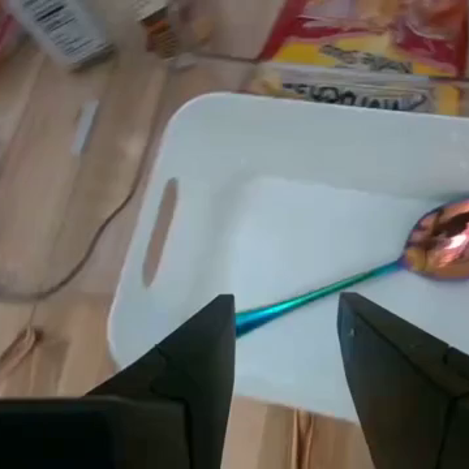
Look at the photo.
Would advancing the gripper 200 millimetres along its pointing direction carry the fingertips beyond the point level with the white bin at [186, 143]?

Yes.

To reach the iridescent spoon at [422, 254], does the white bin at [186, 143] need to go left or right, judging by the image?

right

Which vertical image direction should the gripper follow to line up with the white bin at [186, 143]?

up

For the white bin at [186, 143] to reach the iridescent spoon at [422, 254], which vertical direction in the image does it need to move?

down

